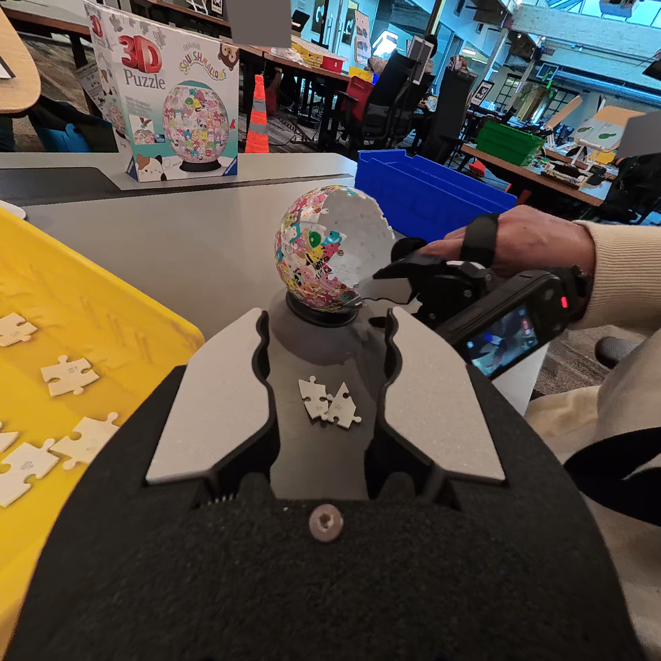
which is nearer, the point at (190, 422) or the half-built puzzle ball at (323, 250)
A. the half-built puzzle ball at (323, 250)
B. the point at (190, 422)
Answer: B
